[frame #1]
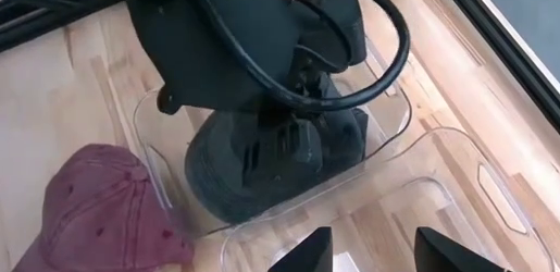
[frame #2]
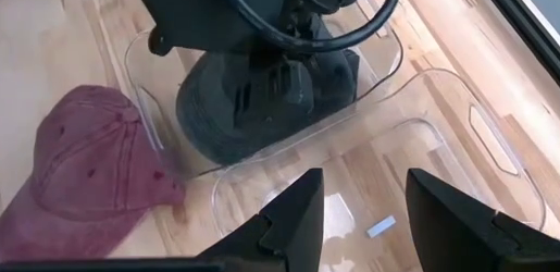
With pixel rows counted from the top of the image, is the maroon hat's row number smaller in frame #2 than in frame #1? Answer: Yes
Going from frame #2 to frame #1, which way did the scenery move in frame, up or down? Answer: Down
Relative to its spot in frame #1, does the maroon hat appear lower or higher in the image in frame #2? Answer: Higher
